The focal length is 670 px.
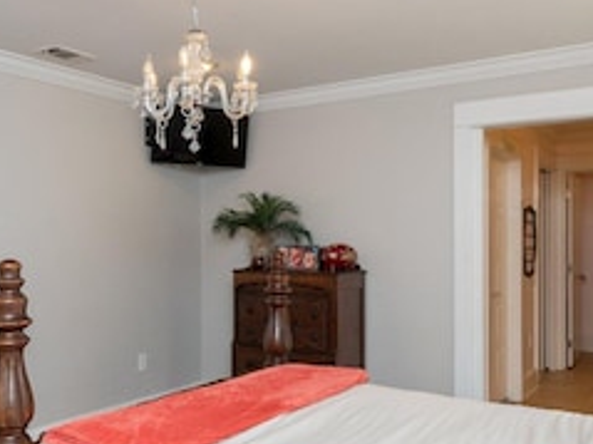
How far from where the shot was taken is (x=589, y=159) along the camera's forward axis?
7168 mm

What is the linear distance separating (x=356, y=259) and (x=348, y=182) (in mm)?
544

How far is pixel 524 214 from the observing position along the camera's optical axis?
595 centimetres

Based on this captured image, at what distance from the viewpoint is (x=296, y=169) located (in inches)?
196

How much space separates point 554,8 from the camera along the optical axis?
3.30 metres

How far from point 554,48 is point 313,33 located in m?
1.45

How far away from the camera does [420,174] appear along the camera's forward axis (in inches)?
177

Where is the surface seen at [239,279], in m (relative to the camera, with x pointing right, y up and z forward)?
(-0.43, -0.41, 4.79)

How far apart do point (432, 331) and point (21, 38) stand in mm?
3080

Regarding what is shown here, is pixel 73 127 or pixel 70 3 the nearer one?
pixel 70 3

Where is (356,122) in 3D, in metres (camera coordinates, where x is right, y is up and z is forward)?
(0.40, 0.70, 4.73)

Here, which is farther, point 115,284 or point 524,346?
point 524,346

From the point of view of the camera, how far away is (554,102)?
13.3 ft

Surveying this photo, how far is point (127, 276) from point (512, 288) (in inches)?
121

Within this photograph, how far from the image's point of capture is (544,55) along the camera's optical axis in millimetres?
4058

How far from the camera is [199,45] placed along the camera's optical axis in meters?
2.29

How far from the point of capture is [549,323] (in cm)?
683

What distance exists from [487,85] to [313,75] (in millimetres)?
1090

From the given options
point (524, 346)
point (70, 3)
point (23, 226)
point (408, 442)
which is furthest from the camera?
point (524, 346)

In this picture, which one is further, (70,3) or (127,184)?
(127,184)

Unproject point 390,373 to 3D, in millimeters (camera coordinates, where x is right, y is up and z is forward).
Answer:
(622, -1030, 4644)

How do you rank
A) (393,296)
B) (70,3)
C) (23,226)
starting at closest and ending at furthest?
(70,3)
(23,226)
(393,296)

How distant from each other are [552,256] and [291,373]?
16.4 feet
